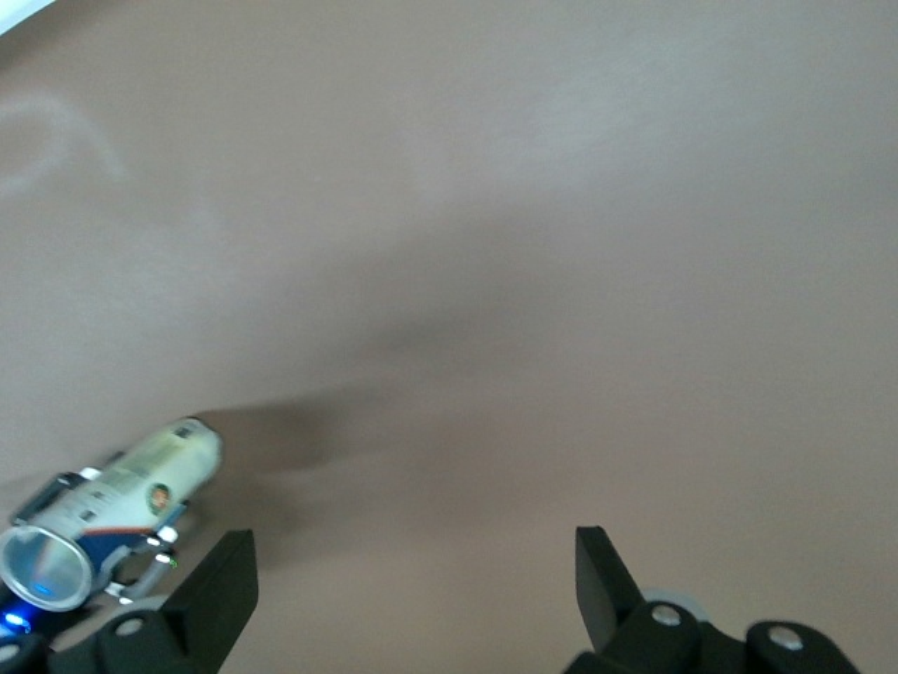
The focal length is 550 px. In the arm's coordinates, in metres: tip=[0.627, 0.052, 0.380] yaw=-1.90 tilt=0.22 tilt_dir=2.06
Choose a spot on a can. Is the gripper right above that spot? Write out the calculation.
Can: at (54, 555)
Where the gripper would land: (496, 292)
Gap right in the picture ~ -0.318 m
Gap up in the picture ~ -0.162 m
Picture right, in the arm's axes = (cos(yaw), sin(yaw)) = (cos(-1.90), sin(-1.90)) = (-0.323, -0.946)
Picture up, in the arm's axes = (-sin(yaw), cos(yaw)) = (0.946, -0.323)
Move = gap right * picture right + gap up * picture up = -0.318 * (-0.323, -0.946) + (-0.162) * (0.946, -0.323) = (-0.051, 0.353) m
Target = tip + move = (0.627, 0.052) + (-0.051, 0.353) = (0.576, 0.405) m
Length of the move = sqrt((-0.051)**2 + 0.353**2) = 0.357 m
Lined up (within 0.02 m)? 0.357 >= 0.02, so no
